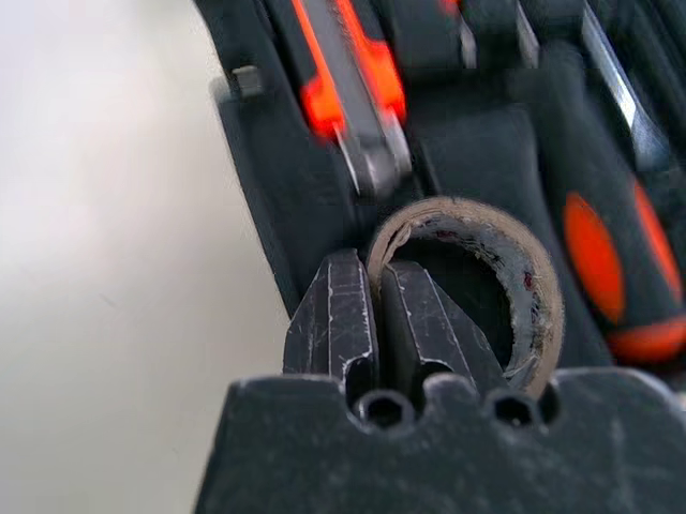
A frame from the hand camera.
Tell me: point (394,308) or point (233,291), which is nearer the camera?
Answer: point (394,308)
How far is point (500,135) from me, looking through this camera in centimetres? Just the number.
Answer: 11.8
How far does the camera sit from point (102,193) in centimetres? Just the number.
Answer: 12.6
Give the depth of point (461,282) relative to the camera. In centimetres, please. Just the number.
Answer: 10.7
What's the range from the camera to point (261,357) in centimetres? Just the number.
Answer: 11.8
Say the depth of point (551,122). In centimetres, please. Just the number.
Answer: 12.2
